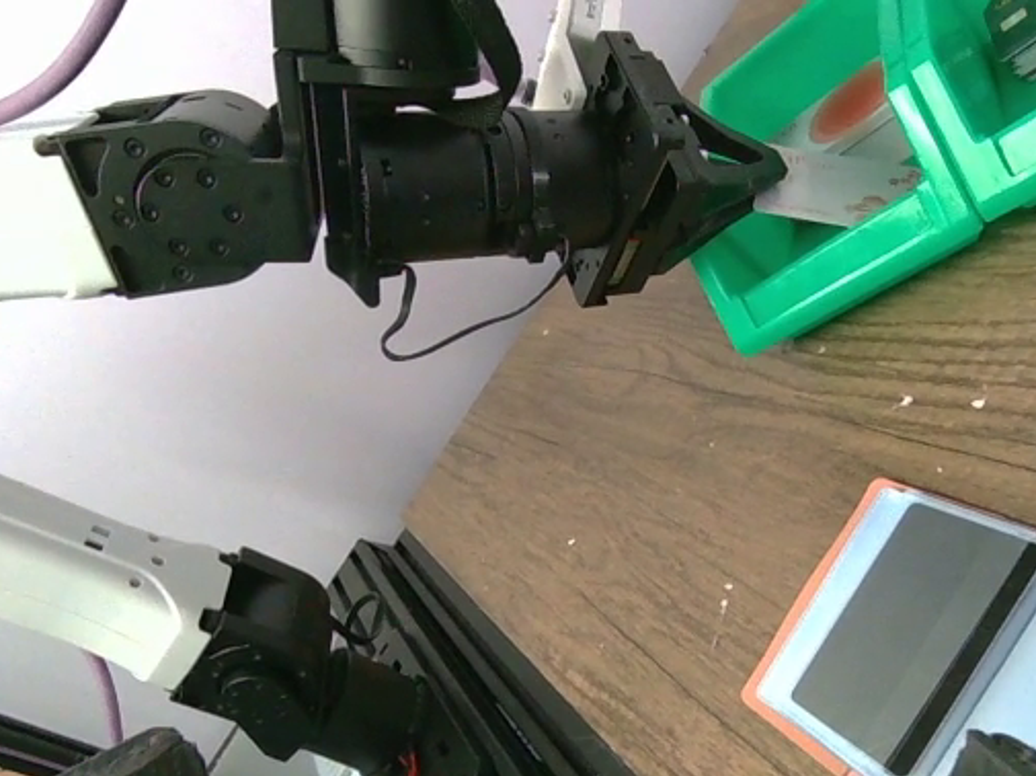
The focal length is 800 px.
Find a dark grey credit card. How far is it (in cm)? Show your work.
Pixel: (922, 621)
Edge pixels: (848, 738), (982, 524)
Size in pixels = √((982 - 848)² + (738 - 524)²) = 252 px
Real size ≈ 8.5 cm
Distance from the camera = focal length × real size / size in pixels = 800 × 8.5 / 252 = 27.0 cm
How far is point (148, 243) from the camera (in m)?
0.281
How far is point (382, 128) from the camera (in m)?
0.289
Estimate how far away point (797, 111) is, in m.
0.463
